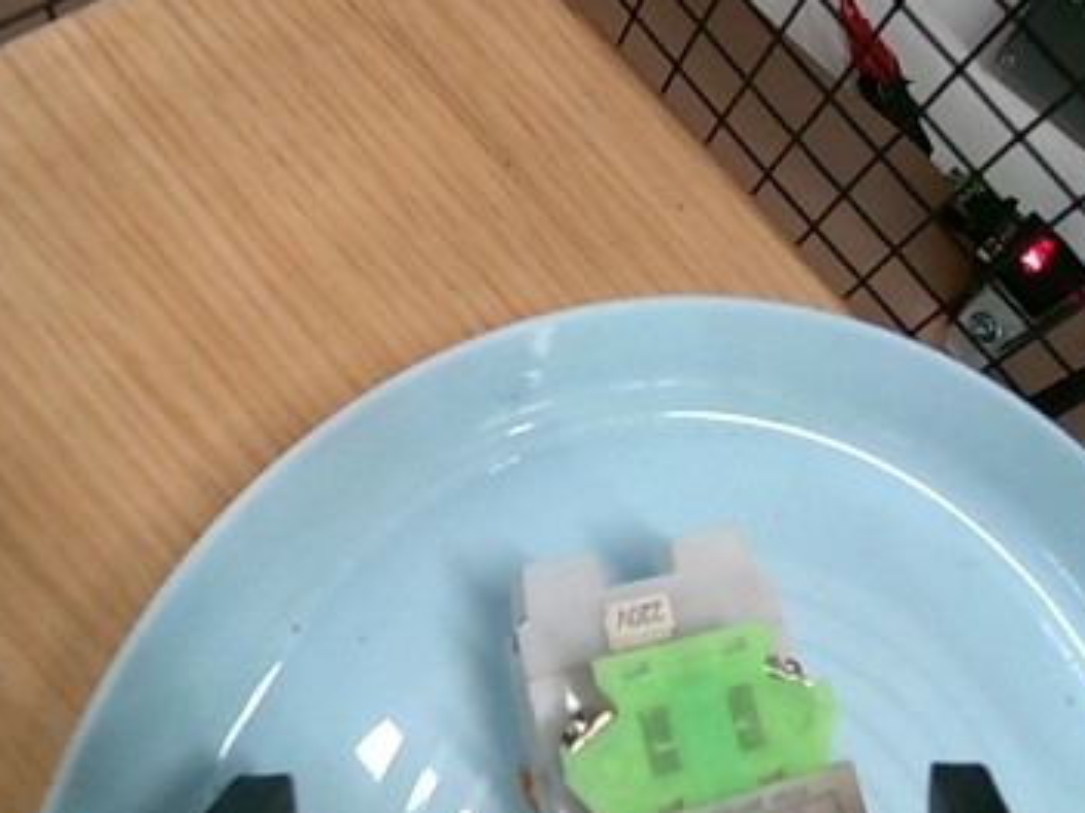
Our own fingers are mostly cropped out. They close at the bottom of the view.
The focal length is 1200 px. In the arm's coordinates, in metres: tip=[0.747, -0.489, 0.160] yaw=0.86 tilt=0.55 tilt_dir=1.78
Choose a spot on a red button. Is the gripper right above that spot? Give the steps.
Red button: pixel (700, 789)
Spot straight below the gripper: (617, 806)
Error right in the image ≈ 0.004 m
Error up in the image ≈ 0.003 m
Image right, in the arm's axes = (cos(yaw), sin(yaw)) = (cos(0.86), sin(0.86)) = (0.652, 0.758)
Image up, in the arm's axes = (-sin(yaw), cos(yaw)) = (-0.758, 0.652)
Move = error right × image right + error up × image up = 0.004 × (0.652, 0.758) + 0.003 × (-0.758, 0.652) = (0.000, 0.005) m
Goal = tip + move = (0.747, -0.489) + (0.000, 0.005) = (0.747, -0.484) m
Length of the move = √(0.000² + 0.005²) = 0.005 m
Lined up (within 0.02 m)? 0.005 < 0.02, so yes
